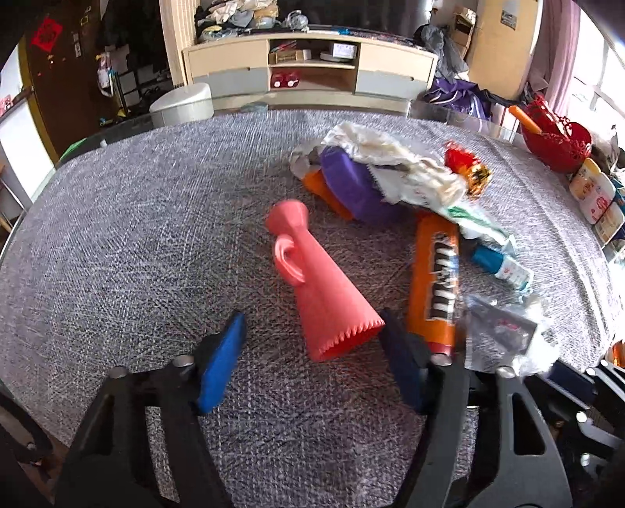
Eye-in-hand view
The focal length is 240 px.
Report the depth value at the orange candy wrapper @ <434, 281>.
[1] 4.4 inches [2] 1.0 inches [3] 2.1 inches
1
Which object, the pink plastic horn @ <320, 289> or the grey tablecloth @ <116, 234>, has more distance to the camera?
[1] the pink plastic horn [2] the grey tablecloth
2
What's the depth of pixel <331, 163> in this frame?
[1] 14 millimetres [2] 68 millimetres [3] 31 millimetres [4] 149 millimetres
4
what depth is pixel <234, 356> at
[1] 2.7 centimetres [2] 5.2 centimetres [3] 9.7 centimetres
3
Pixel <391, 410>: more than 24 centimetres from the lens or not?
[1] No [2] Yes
1
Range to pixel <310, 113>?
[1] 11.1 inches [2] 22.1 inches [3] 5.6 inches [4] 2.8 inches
1
